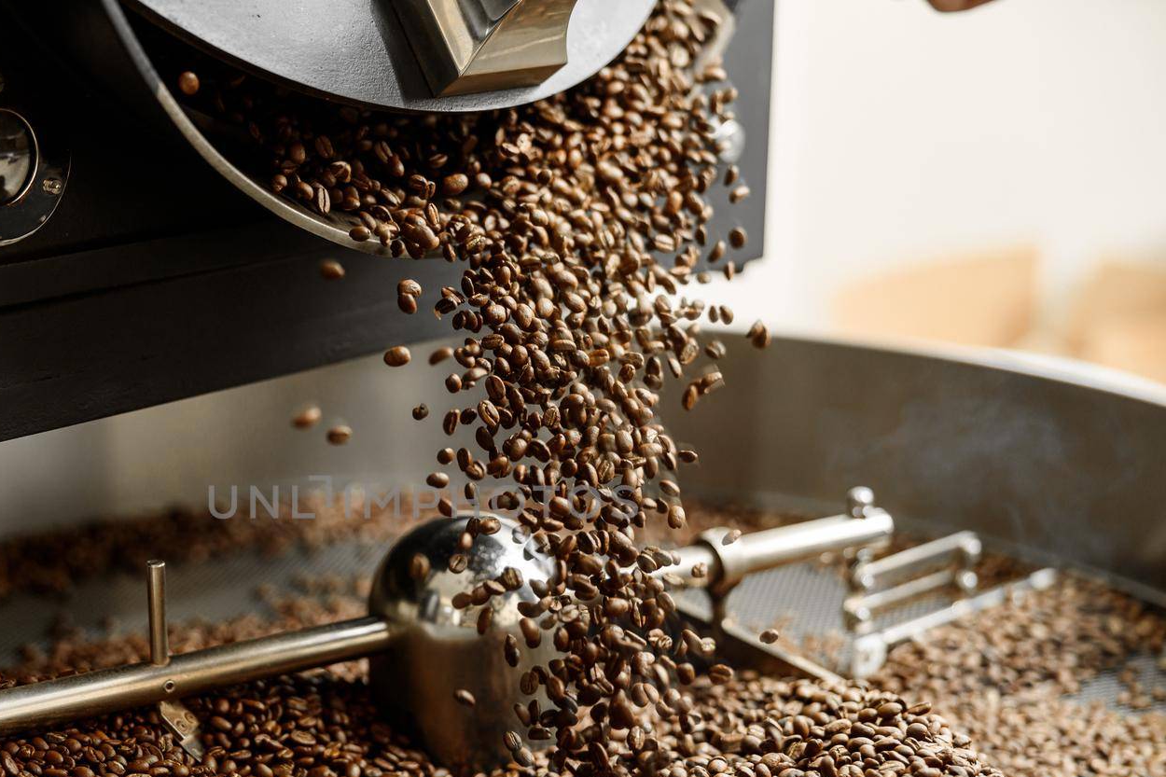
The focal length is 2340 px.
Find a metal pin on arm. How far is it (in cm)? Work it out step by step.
Position in the image: (162, 657)
Opposite edges: (147, 560), (195, 758)
Span in the image = √((195 - 147)² + (758 - 560)²) = 204 px
True span ≈ 8.0 cm
Depth = focal length · true span / span in the image = 2340 · 8.0 / 204 = 91.8 cm
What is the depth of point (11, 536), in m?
1.165
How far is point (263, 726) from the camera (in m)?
0.936
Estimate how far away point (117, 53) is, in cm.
77.9
